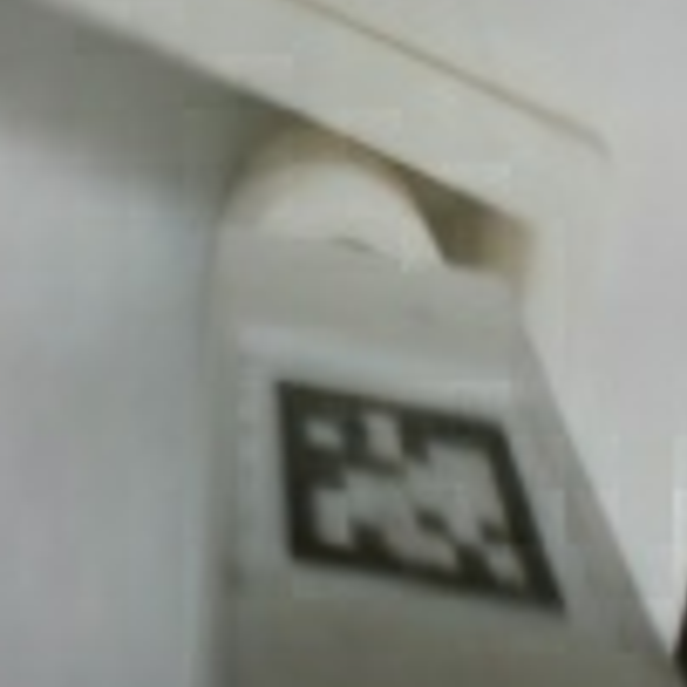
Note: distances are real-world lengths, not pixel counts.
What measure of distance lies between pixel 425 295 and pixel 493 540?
1.04 inches

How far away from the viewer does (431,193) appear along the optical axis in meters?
0.129

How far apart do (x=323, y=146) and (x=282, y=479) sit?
5.1cm

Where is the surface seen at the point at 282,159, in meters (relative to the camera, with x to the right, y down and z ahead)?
(-0.008, -0.013, 0.136)

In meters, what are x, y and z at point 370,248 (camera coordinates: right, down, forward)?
(0.003, -0.006, 0.121)

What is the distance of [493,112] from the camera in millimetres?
123

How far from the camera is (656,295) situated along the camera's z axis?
128mm

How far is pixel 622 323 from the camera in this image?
0.422 feet

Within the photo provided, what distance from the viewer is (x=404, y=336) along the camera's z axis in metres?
0.097

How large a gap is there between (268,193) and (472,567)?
0.194 feet

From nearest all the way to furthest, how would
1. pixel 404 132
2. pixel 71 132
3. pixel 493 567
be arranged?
pixel 493 567 → pixel 404 132 → pixel 71 132

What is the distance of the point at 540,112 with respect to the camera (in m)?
0.124

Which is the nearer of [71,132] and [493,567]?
[493,567]

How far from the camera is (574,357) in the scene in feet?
0.423

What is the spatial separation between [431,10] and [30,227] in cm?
6.0

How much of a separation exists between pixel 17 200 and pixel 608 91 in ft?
0.255

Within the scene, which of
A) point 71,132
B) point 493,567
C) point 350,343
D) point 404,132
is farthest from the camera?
point 71,132

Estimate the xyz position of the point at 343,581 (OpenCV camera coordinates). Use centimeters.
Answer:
(0.0, 0.9, 7.4)

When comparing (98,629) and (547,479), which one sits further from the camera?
(98,629)

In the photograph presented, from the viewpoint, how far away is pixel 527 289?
127 mm

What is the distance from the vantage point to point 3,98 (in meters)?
0.143

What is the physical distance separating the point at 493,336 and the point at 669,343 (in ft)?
0.138
